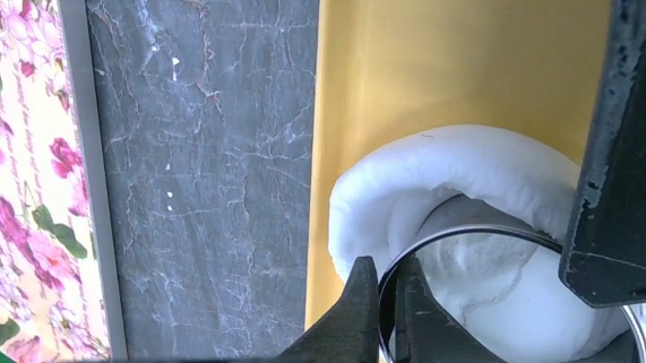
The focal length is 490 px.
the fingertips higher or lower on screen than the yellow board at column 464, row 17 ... lower
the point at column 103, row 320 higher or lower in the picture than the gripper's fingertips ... lower
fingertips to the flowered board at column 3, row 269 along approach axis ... 83 millimetres
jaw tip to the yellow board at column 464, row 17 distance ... 75 millimetres
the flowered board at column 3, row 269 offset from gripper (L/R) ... 242 millimetres to the left
